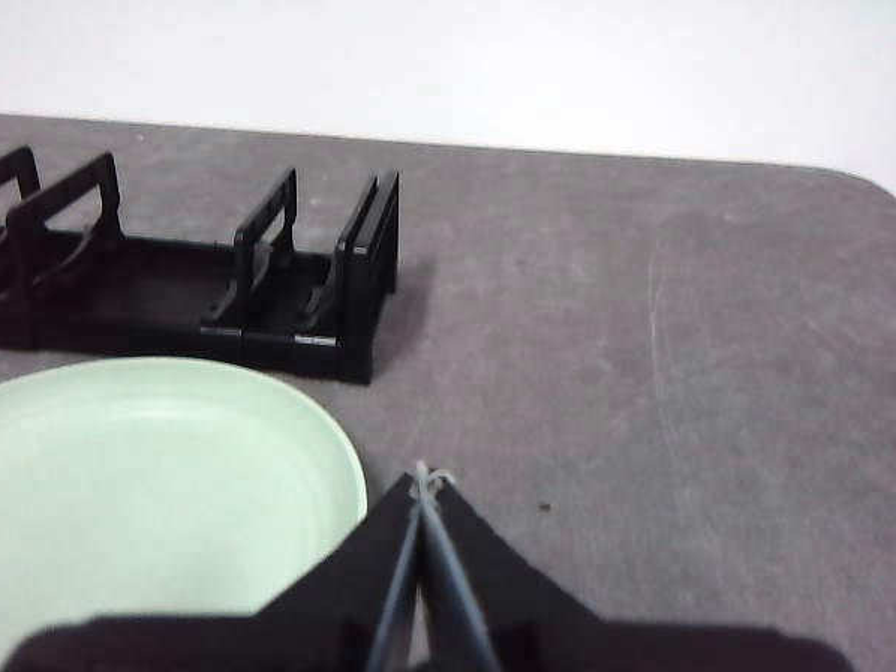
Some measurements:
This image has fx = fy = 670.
Before grasping the green plate @ (141, 483), should you move the gripper right? Return JSON.

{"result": false}

Tool tip moves 7 cm along its heading. Still short of the green plate @ (141, 483) afterwards? Return JSON.

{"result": true}

